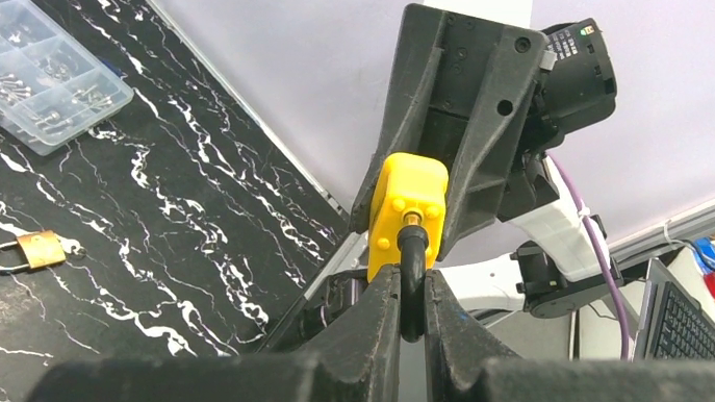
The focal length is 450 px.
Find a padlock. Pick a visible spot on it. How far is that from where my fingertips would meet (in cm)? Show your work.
Where the fingertips would meet: at (411, 276), depth ≈ 14.9 cm
Padlock: at (42, 249), depth ≈ 45.7 cm
Forward = object depth − fingertip depth = 45.7 − 14.9 = 30.8 cm
Right of the fingertips ≈ -38.5 cm
Down from the fingertips ≈ 0.9 cm
Distance = √(forward² + right² + down²) = √(30.8² + (-38.5)² + 0.9²) = 49.3 cm
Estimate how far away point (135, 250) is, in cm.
53.7
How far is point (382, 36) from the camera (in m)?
0.69
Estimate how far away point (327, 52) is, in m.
0.73
